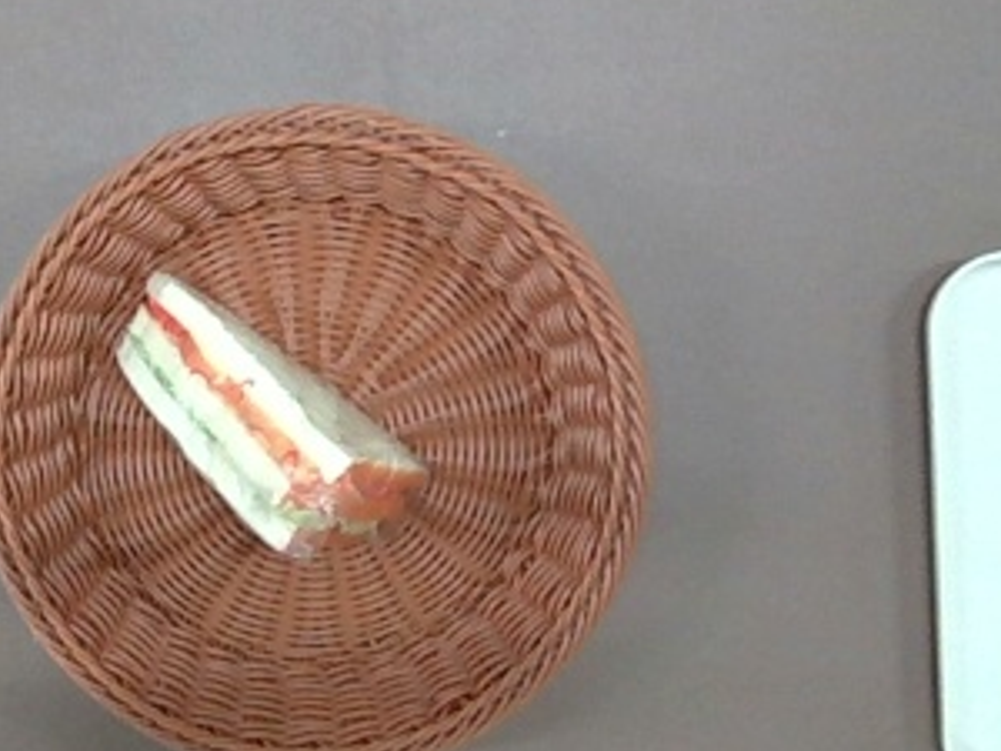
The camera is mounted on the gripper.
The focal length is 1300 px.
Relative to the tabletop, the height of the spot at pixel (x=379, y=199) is two centimetres.
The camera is sixty-one centimetres above the tabletop.
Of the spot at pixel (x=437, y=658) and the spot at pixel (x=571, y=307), the spot at pixel (x=437, y=658) is lower.
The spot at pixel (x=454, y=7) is zero centimetres above the tabletop.
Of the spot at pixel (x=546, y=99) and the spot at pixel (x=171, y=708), the spot at pixel (x=171, y=708) is higher.
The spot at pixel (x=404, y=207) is two centimetres above the tabletop.
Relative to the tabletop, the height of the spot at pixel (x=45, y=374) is four centimetres.
